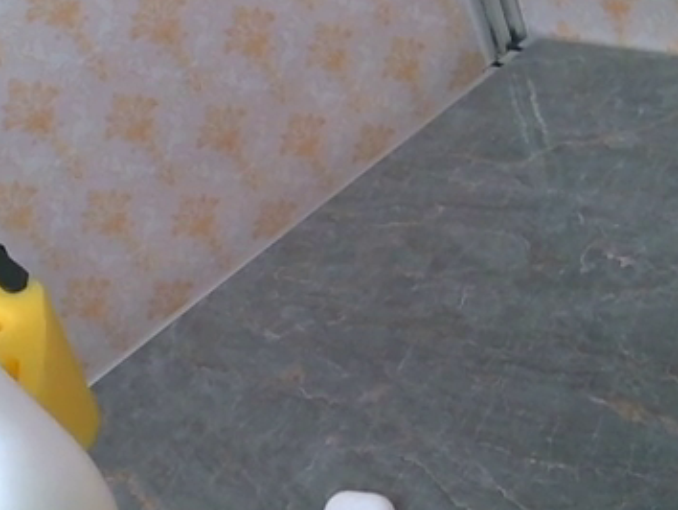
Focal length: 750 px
How far away from the viewer does pixel x=374, y=92 sit?
Approx. 84.1 cm.
Quick one: depth of pixel x=504, y=98?
Approx. 76.2 cm.
Find the distance between pixel x=361, y=353 and the camera.
Approx. 56.7 cm.
Which one's nearer, pixel x=665, y=144 or pixel x=677, y=376?
Pixel x=677, y=376.
How far does pixel x=230, y=77 lie from the point of view of this shot?
Approx. 74.7 cm.
